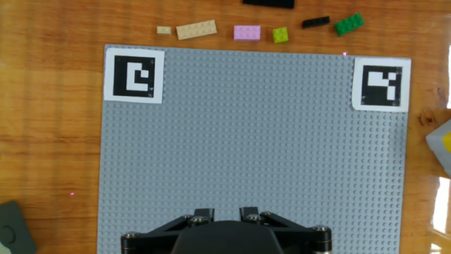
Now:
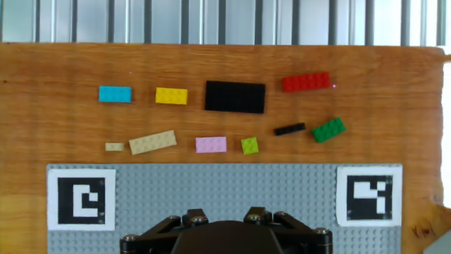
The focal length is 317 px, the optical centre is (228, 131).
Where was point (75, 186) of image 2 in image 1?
[129, 64]
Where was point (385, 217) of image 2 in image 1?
[394, 104]
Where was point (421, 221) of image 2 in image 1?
[425, 111]
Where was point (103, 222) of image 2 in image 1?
[152, 96]
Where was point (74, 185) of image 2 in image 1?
[128, 62]
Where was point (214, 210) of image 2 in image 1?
[246, 92]
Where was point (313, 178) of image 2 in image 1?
[333, 67]
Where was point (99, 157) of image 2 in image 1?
[150, 41]
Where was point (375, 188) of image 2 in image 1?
[386, 77]
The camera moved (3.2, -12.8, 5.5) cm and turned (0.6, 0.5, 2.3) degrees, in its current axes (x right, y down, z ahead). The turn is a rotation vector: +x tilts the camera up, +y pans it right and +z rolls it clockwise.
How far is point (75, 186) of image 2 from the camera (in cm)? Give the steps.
Match in image 1: (129, 64)
Lens distortion: small
Without the rotation = (129, 64) rotated by (-0.6, -0.5, -2.3) degrees = (124, 71)
Shift in y = 71 - 186 = -115 px
Pixels from centre = 71 - 131 = -60 px
Depth = (focal length × move down - pixels from centre × move ahead) / shift = (317 × (-12.8) - (-60) × 5.5) / (-115) = (-4057.6 - (-330)) / (-115) = -3727.6 / (-115) = 32.4 cm
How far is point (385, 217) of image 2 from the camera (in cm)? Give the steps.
Match in image 1: (394, 104)
Lens distortion: small
Without the rotation = (394, 104) rotated by (-0.6, -0.5, -2.3) degrees = (389, 101)
Shift in y = 101 - 217 = -116 px
Pixels from centre = 101 - 131 = -30 px
Depth = (focal length × move down - pixels from centre × move ahead) / shift = (317 × (-12.8) - (-30) × 5.5) / (-116) = (-4057.6 - (-165)) / (-116) = -3892.6 / (-116) = 33.6 cm
